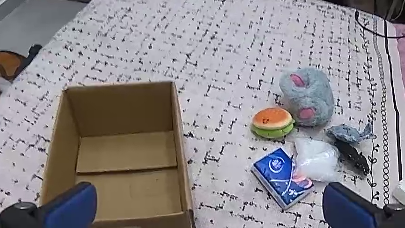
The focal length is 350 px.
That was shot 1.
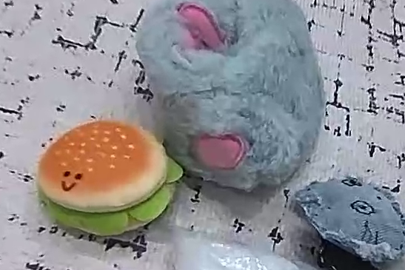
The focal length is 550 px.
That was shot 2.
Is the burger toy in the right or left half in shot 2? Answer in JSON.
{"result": "left"}
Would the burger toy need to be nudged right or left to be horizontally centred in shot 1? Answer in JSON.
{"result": "left"}
